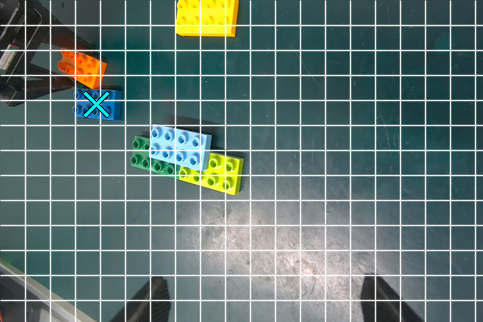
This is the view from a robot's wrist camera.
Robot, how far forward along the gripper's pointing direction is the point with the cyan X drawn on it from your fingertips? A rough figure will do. 24 cm.
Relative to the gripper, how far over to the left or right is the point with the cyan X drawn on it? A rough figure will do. Left 19 cm.
